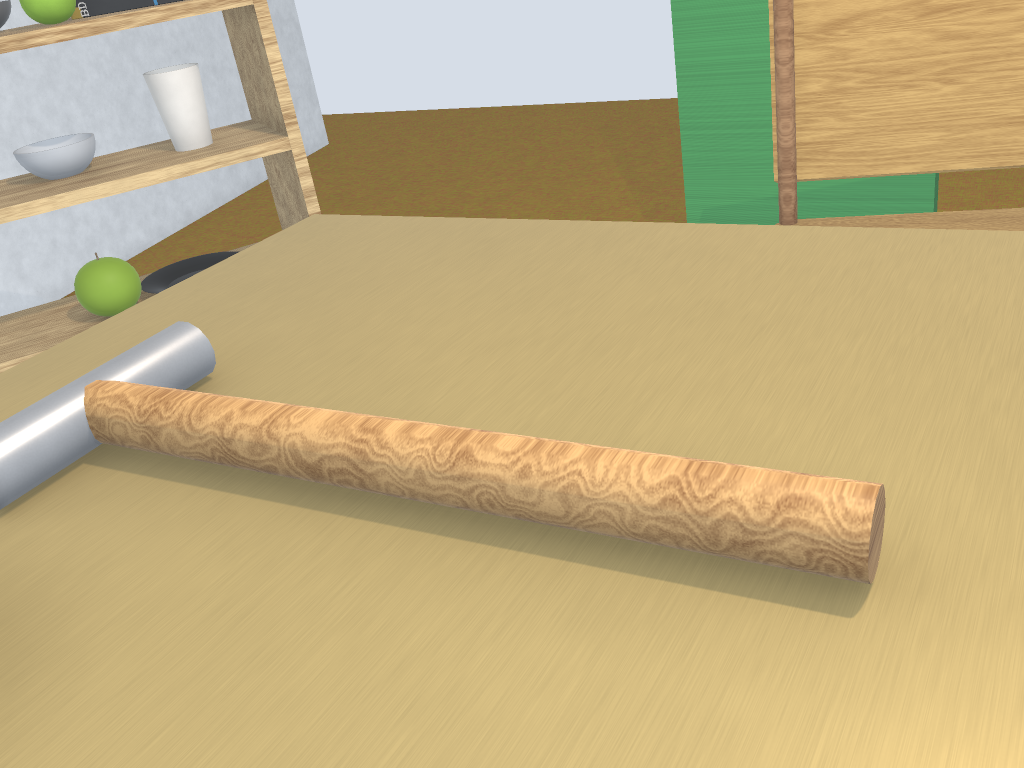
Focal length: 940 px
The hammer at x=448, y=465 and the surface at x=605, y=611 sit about 0.07m from each other.
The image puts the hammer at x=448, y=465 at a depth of 0.28m.
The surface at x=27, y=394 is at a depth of 0.43m.
